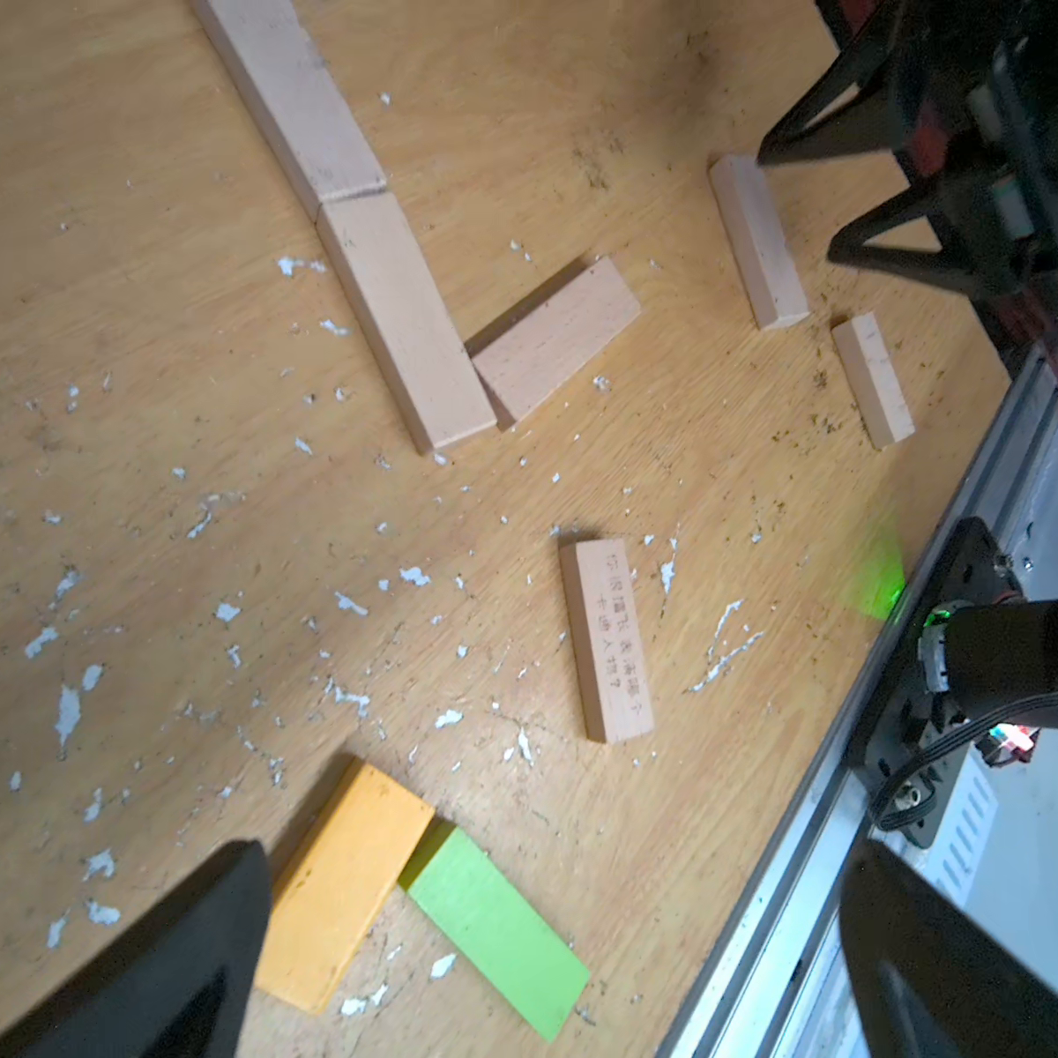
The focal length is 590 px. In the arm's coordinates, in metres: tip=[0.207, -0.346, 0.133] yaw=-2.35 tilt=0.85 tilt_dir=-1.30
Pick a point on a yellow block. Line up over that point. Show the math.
Yellow block: at (345, 885)
Going straight down, the gripper lands at: (373, 783)
Error right in the image ~ -0.006 m
Error up in the image ~ -0.027 m
Image right, in the arm's axes = (cos(yaw), sin(yaw)) = (cos(-2.35), sin(-2.35)) = (-0.703, -0.711)
Image up, in the arm's axes = (-sin(yaw), cos(yaw)) = (0.711, -0.703)
Move = error right * image right + error up * image up = -0.006 * (-0.703, -0.711) + (-0.027) * (0.711, -0.703) = (-0.015, 0.023) m
New position = tip + move = (0.207, -0.346) + (-0.015, 0.023) = (0.192, -0.323) m
Length of the move = sqrt((-0.015)**2 + 0.023**2) = 0.027 m
Lined up to begin with (within 0.02 m)? 0.027 >= 0.02, so no
